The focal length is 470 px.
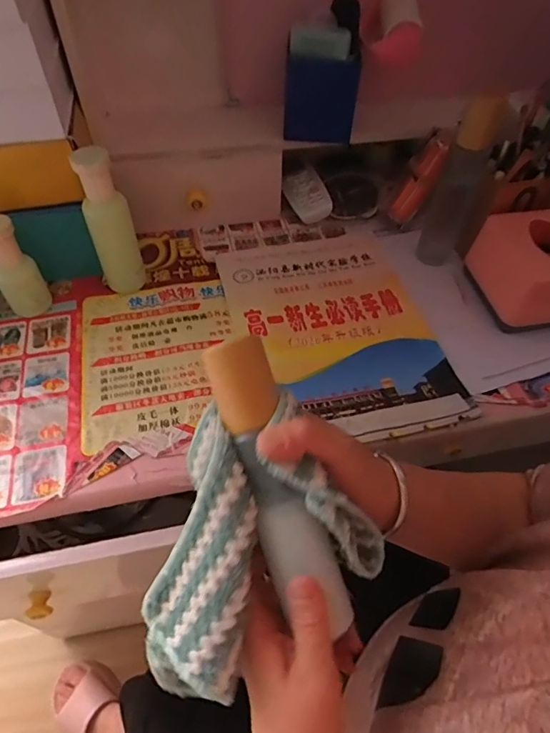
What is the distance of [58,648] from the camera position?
943mm

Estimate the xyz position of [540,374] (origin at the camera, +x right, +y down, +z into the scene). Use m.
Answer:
(0.273, 0.008, 0.484)

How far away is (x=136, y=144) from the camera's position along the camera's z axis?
25.38 inches

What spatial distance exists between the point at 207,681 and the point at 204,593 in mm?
41

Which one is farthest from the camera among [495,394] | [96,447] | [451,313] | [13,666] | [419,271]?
[13,666]

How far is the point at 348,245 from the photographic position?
60.8cm

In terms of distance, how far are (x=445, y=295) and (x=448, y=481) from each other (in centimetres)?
27.3

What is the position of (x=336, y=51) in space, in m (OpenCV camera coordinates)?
(0.067, -0.344, 0.514)

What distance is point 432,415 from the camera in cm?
44.3

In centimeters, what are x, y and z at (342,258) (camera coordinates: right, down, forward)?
(8.5, -13.5, 59.0)

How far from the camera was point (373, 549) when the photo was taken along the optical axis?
29.1 cm

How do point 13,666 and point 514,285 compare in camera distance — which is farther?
point 13,666

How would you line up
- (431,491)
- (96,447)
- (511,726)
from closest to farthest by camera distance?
1. (511,726)
2. (431,491)
3. (96,447)

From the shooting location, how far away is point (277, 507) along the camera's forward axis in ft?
0.868

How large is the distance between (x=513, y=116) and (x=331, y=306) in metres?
0.337

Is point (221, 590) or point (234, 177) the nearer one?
point (221, 590)

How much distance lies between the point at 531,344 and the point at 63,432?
0.484 m

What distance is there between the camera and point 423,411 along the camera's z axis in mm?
446

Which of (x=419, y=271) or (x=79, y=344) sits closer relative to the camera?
(x=79, y=344)

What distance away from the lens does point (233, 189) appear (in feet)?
2.023

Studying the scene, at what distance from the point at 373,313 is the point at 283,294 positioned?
0.343 ft

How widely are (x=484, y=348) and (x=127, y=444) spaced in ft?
1.240

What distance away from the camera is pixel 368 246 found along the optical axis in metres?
0.606
